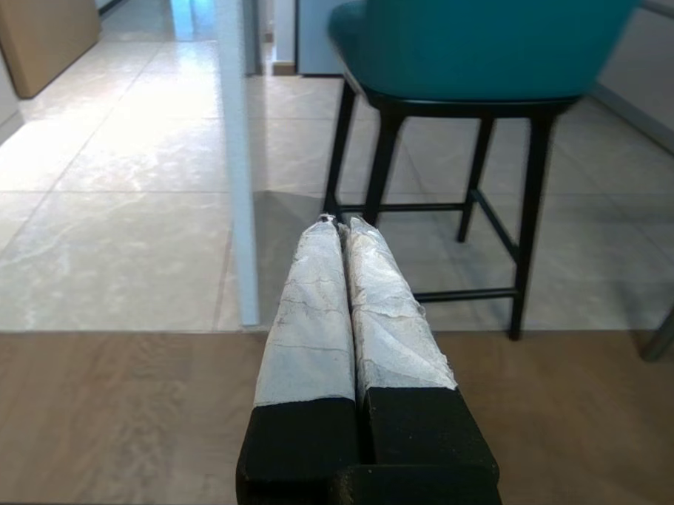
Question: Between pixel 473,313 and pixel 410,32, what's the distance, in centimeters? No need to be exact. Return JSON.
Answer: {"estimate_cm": 70}

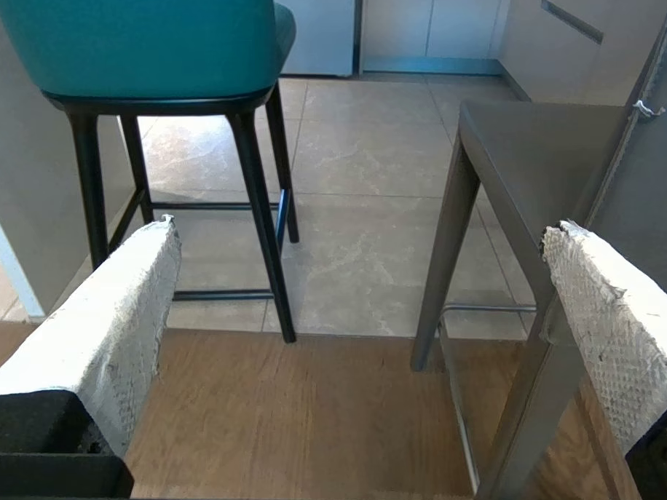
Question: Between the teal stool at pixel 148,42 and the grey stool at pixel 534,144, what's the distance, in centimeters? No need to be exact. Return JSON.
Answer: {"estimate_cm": 51}

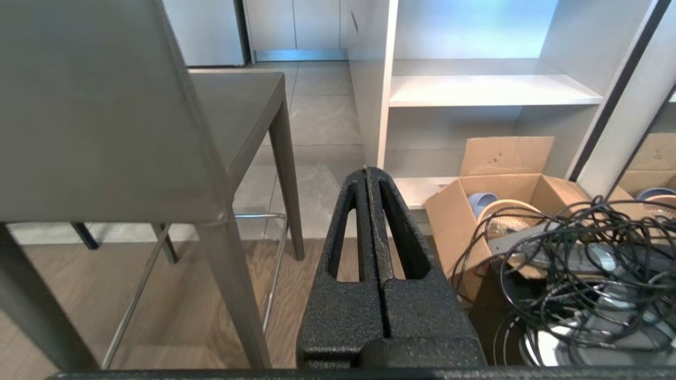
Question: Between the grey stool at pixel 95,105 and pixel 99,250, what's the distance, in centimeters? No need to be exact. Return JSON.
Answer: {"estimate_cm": 95}

